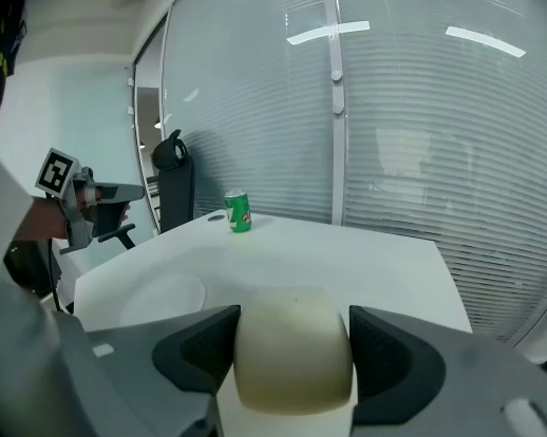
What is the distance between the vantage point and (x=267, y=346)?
0.058m

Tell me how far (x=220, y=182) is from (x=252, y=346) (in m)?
0.789

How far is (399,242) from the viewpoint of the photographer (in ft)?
1.006

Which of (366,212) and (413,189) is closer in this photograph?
(413,189)

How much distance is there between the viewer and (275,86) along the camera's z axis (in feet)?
1.512

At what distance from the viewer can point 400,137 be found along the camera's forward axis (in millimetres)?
312

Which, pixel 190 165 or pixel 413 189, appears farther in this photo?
pixel 190 165

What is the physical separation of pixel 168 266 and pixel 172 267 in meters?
0.015

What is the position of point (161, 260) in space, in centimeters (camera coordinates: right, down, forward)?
(-28.4, 9.8, 35.7)

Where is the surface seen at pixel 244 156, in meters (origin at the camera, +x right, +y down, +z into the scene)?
(-0.121, -0.251, 0.635)

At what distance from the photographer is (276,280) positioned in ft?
0.843

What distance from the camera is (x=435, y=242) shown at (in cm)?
32.1

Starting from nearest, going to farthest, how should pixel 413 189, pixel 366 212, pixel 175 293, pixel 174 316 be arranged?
pixel 174 316, pixel 175 293, pixel 413 189, pixel 366 212

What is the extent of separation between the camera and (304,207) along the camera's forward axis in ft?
1.819

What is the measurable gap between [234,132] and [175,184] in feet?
1.286

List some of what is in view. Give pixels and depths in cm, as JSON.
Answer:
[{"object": "bun", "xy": [293, 358], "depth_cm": 5.4}]

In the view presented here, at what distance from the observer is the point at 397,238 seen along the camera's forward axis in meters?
0.326

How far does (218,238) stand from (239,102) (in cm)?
52.1
